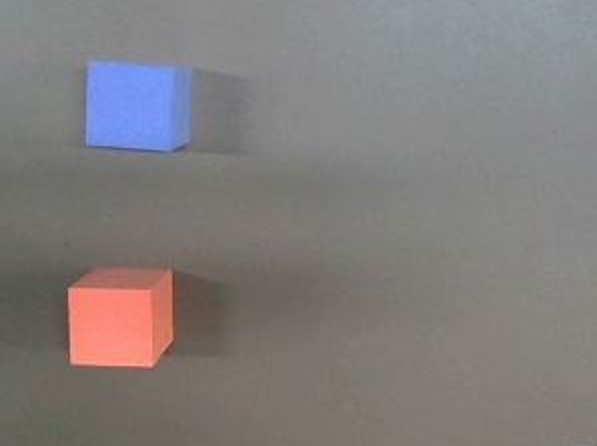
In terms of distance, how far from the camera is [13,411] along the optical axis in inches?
27.10

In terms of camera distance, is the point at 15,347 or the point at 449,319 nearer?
the point at 449,319

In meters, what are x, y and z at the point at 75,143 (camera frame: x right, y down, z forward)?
(-0.174, -0.064, 0.633)

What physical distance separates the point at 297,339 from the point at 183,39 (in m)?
0.257

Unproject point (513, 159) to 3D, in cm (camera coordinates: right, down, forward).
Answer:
(17.1, -5.1, 59.7)

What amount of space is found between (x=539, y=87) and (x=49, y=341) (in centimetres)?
44.9

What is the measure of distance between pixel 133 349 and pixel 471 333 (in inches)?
10.46

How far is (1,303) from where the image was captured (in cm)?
66.8

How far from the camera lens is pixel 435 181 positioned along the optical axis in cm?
60.8

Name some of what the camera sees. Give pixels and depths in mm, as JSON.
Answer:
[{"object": "purple block", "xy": [139, 105], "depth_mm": 561}, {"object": "orange block", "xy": [119, 317], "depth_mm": 596}]

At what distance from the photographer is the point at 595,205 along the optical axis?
59.8 cm

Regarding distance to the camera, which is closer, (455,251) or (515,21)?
(515,21)

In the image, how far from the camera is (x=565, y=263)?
0.610 m

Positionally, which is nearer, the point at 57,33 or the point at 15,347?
the point at 57,33

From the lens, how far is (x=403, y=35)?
58.7 centimetres

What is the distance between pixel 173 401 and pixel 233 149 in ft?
0.720

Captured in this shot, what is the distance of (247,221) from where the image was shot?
63.2 centimetres

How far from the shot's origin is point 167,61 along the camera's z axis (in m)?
0.611
